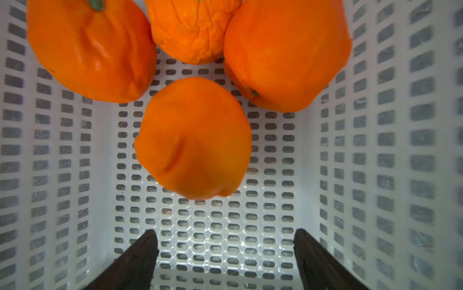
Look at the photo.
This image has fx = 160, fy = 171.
Give the horizontal offset in the image from the fingertips to the white perforated plastic basket @ column 400, row 150. [cm] 8.3 centimetres to the right
What is the up/down distance the TCP must travel in the tool frame to align with the white perforated plastic basket @ column 400, row 150? [cm] 5.1 centimetres up
How much more forward travel do the fingers need to be level with the white perforated plastic basket @ column 400, row 150? [cm] 0.7 centimetres
